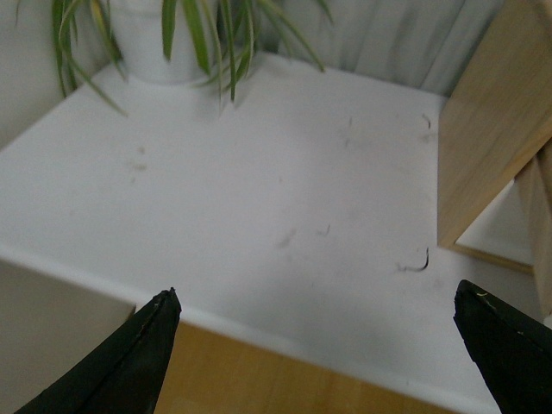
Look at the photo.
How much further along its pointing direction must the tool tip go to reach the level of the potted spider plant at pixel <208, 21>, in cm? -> 42 cm
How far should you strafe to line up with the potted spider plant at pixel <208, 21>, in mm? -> left: 95 mm
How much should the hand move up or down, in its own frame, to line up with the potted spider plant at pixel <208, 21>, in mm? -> up: 62 mm
